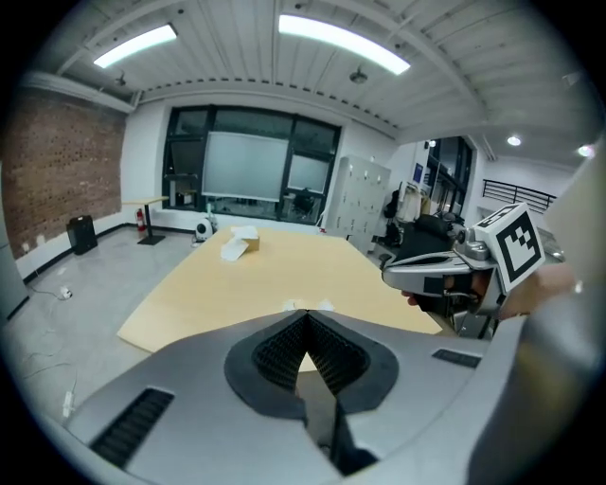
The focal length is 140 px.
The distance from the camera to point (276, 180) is 9 ft.
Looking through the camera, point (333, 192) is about 8 ft away.
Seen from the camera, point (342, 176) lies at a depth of 7 ft.
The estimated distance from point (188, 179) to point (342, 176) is 10 ft.
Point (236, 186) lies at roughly 8 ft from the camera.
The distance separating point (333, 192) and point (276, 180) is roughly 4 ft.
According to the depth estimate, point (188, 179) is 7 ft from the camera.
